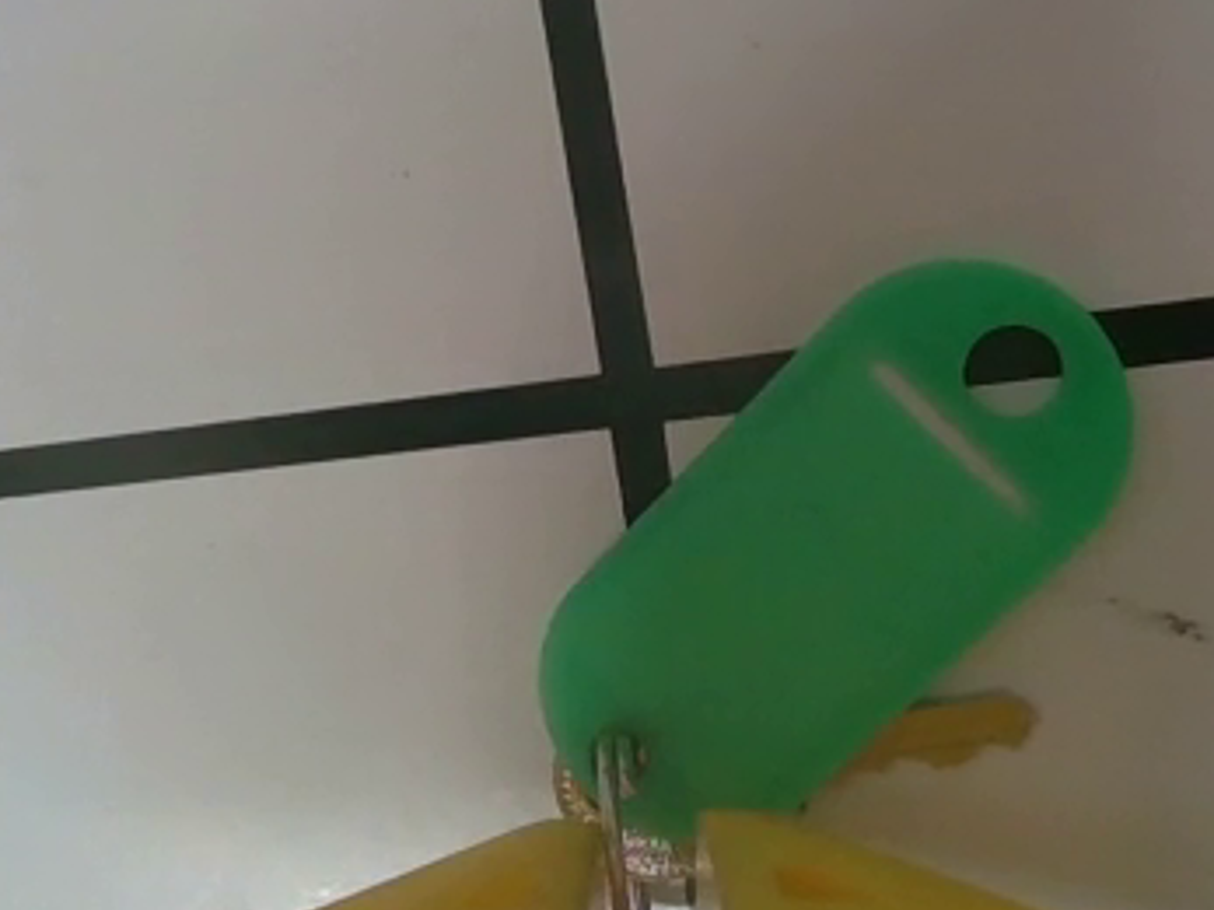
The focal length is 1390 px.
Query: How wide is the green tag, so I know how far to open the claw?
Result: 0.021 m
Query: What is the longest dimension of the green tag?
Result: 0.043 m
